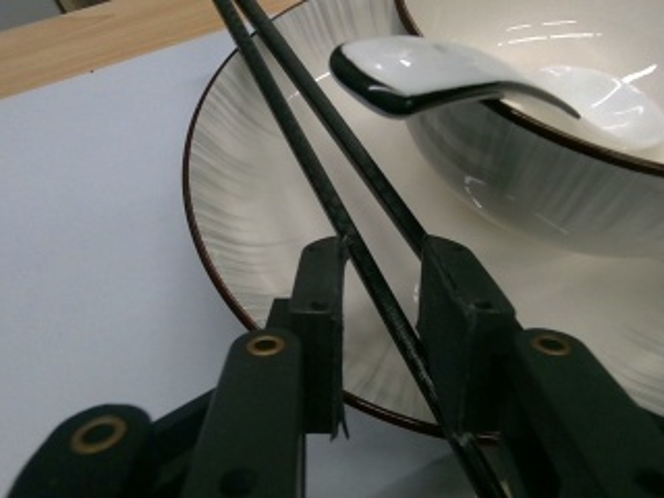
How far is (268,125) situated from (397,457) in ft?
0.389

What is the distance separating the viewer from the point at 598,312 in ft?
0.422

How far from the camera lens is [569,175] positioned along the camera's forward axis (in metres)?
0.083

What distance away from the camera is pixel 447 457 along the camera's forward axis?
11.9 centimetres

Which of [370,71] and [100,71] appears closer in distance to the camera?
[370,71]

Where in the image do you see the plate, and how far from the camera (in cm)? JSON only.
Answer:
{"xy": [239, 208], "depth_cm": 14.3}

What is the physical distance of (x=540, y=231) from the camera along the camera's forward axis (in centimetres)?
10.5

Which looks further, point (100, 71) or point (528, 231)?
point (100, 71)

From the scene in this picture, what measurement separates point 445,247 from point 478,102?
2.9 cm

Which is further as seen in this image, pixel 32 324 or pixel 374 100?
pixel 32 324

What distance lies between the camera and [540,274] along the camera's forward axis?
5.36 inches

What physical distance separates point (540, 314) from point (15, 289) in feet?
0.562

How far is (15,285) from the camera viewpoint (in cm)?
15.6

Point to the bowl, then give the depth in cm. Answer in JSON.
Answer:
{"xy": [623, 198], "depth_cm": 8.2}

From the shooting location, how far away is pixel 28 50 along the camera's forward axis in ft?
0.834

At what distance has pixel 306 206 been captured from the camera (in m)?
0.154

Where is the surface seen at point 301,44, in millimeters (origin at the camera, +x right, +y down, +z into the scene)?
(-12, -80, 175)

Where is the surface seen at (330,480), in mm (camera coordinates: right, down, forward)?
(0, 61, 119)

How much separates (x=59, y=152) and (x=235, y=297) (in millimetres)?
127
